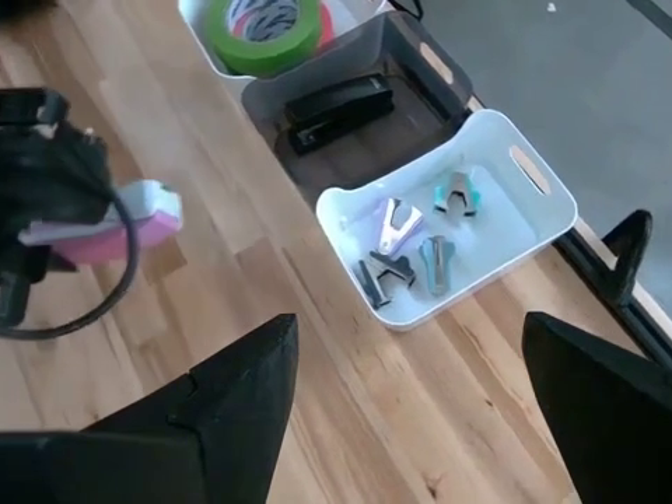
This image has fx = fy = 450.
Question: Looking at this picture, how long is the black stapler located at (325, 114), in centimeters? Number only.
Answer: 11.8

Question: How wide must the gripper open to fit around the black stapler located at (325, 114), in centimeters? Number only.
Answer: 5.3

Question: Can you tell me whether the green tape or the pink stapler located at (84, 244) is closer to the camera?
Answer: pink stapler

Question: If I'm looking through this camera, how far away is the black stapler located at (325, 114), in centimeters? Number only.
Answer: 46.8

